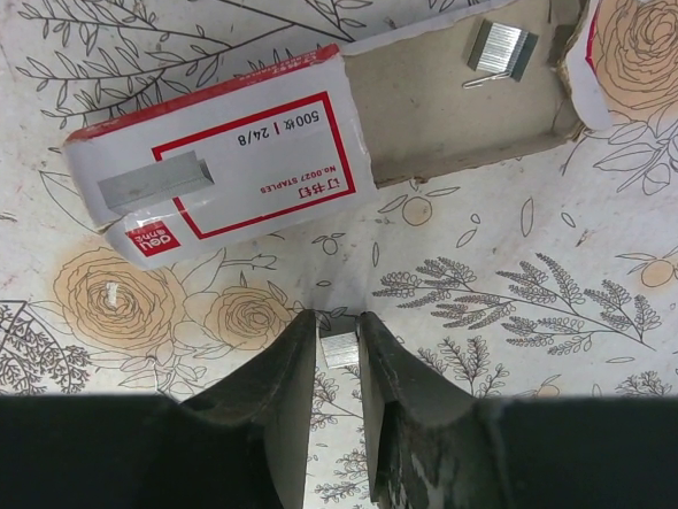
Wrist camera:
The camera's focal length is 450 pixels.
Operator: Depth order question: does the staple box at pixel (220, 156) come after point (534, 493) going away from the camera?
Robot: Yep.
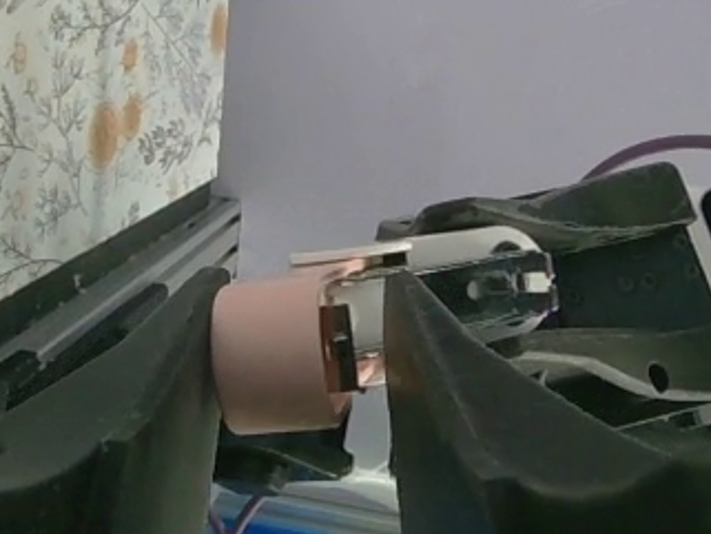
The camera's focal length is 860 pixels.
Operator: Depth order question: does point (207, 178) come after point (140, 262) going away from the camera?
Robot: Yep.
